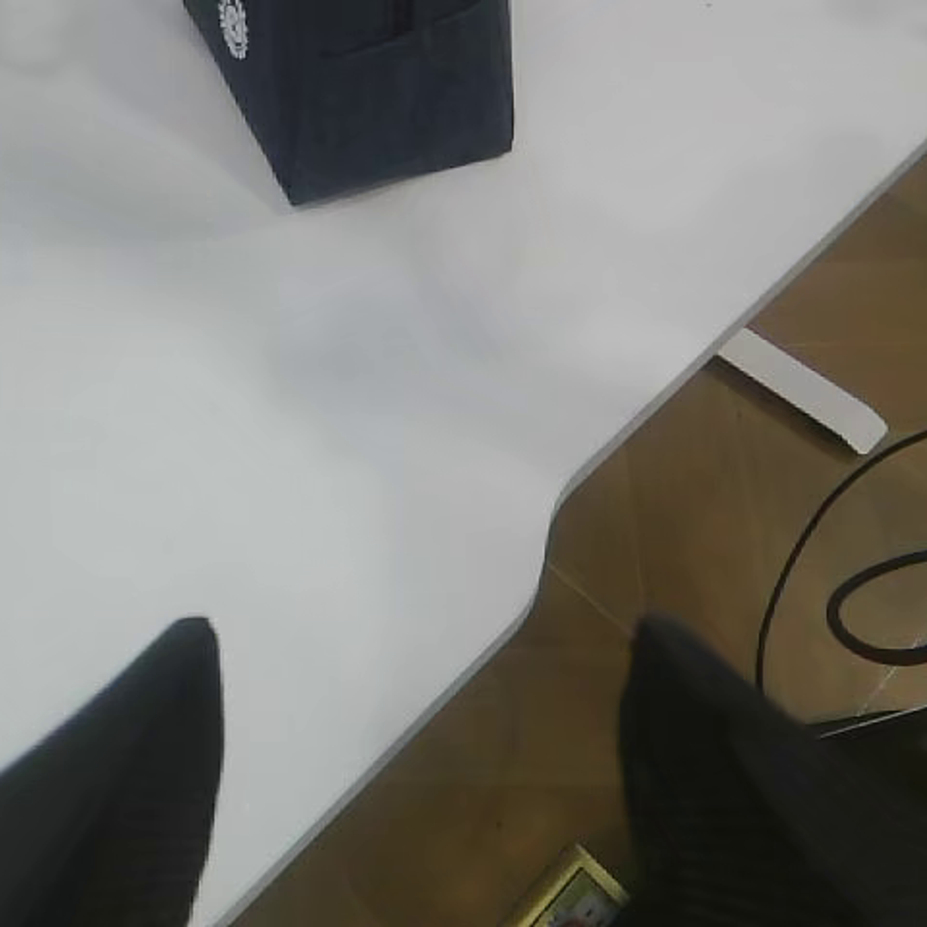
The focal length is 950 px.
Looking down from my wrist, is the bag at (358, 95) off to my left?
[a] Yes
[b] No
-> [a]
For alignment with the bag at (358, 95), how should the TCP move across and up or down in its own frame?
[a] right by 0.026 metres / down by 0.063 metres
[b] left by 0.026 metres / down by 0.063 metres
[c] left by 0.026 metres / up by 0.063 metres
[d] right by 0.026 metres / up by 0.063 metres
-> [c]
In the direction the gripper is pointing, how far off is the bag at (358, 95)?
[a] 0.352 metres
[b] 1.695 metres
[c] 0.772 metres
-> [a]
